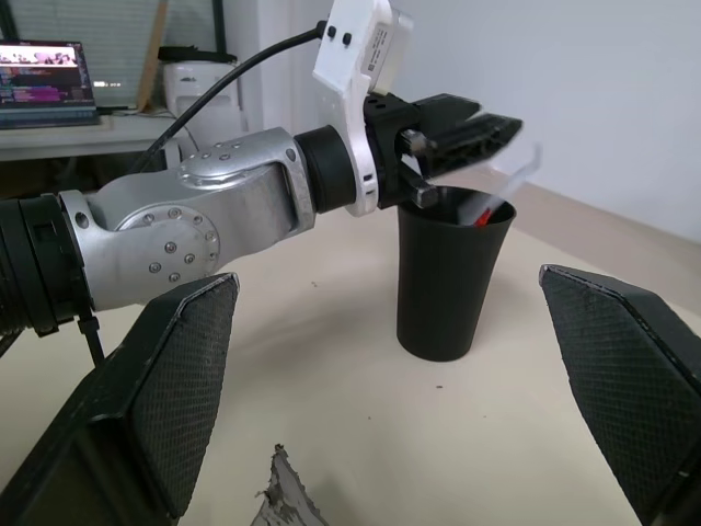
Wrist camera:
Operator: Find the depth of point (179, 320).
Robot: 72 mm.
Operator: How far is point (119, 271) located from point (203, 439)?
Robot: 130 mm.
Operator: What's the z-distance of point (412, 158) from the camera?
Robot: 230 mm.
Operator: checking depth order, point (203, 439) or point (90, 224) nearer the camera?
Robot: Point (203, 439).
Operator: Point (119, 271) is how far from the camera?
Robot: 185 mm.
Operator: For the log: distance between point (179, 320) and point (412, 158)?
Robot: 182 mm.
